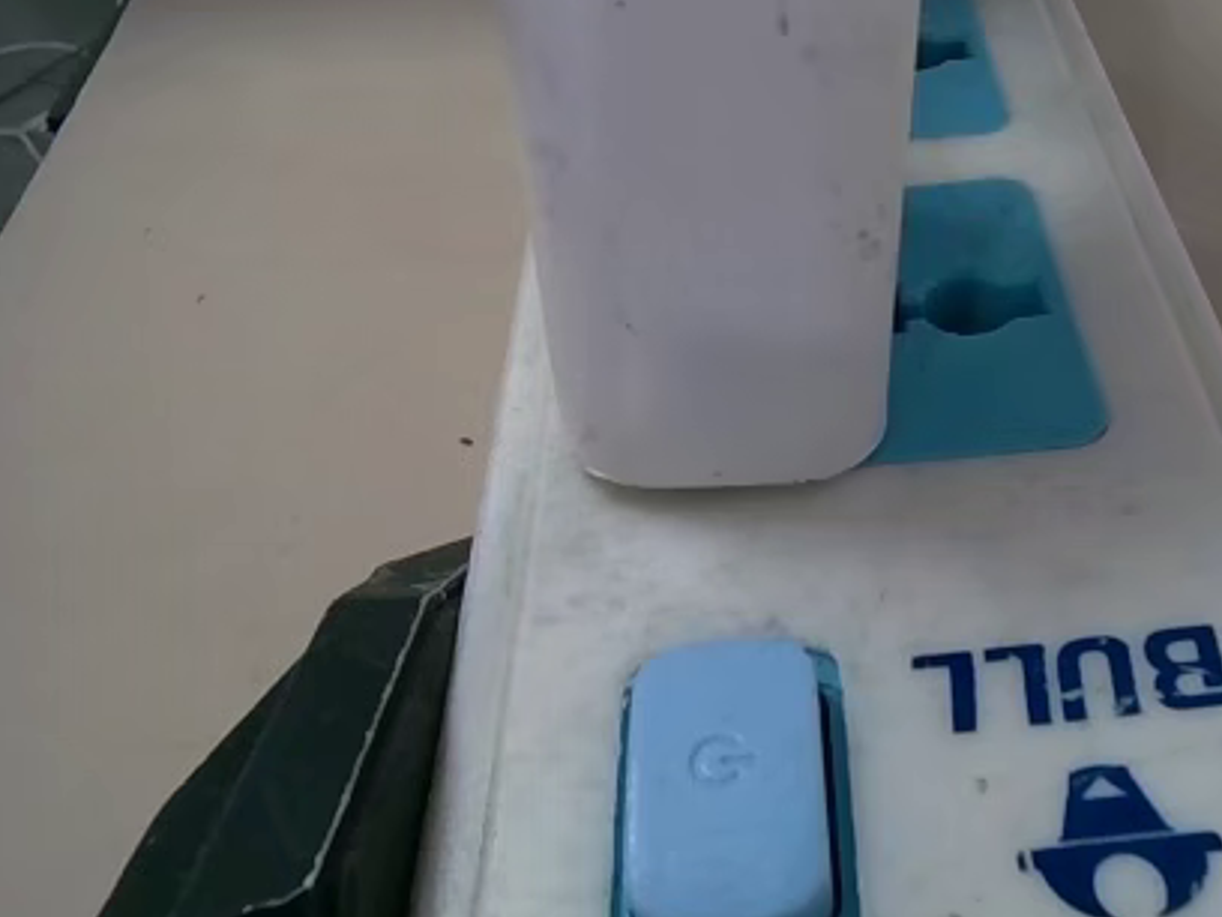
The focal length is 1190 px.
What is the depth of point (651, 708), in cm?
6.7
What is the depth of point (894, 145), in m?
0.068
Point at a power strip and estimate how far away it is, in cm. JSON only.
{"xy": [1034, 498], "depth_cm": 7.8}
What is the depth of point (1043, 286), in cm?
9.1
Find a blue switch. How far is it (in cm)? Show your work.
Position in the image: (720, 798)
Edge pixels: (625, 808), (829, 798)
Apparent size = √((829 − 625)² + (808 − 798)²) = 204 px
Physical size ≈ 1.1 cm
Distance from the camera = focal length × physical size / apparent size = 1190 × 1.1 / 204 = 6.4 cm
